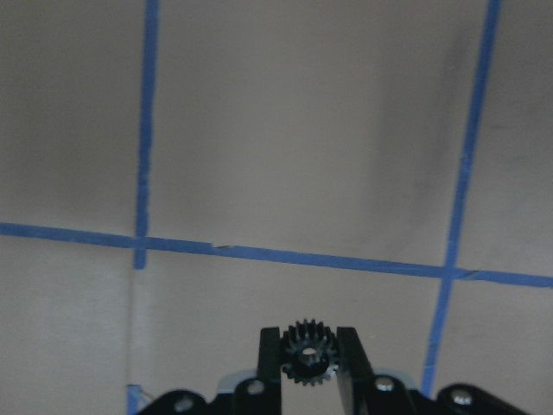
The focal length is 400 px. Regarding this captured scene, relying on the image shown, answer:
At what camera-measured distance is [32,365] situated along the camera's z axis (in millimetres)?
327

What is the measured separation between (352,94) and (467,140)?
0.096m

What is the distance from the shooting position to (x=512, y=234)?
0.323 metres

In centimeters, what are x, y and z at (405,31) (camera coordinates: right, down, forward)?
(9.2, -12.7, 29.1)

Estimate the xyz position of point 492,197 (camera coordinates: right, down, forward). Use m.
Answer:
(0.169, -0.008, 0.317)

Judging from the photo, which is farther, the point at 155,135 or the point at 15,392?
the point at 15,392

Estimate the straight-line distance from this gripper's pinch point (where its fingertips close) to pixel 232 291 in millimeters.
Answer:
169

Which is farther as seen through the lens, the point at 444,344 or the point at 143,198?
the point at 444,344

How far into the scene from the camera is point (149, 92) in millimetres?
291

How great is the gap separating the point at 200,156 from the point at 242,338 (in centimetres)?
15.2

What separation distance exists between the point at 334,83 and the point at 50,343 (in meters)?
0.304

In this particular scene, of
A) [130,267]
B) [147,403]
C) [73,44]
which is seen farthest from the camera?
[147,403]

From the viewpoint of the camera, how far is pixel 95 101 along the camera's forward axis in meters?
0.290

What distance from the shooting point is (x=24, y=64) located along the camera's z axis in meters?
0.283

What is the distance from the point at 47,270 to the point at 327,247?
219 mm

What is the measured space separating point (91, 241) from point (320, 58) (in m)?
0.221

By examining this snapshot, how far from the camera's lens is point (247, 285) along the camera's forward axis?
322mm

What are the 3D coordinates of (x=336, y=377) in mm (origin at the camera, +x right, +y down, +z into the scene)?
(18, 51, 122)

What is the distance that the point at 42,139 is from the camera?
0.294 m

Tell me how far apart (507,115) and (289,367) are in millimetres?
273

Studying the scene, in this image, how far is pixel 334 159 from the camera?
0.306 meters

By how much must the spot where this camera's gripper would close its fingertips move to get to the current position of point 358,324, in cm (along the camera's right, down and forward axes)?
(5.4, 3.9, 17.2)

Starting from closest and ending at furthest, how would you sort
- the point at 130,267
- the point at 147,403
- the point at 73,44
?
the point at 73,44 < the point at 130,267 < the point at 147,403

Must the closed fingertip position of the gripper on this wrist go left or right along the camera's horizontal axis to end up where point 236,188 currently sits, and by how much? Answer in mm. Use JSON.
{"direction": "left", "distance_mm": 44}

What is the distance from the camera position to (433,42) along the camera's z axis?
0.293 m

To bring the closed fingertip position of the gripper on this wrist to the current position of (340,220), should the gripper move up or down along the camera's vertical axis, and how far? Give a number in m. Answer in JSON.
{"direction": "up", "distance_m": 0.047}

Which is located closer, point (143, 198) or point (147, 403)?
point (143, 198)
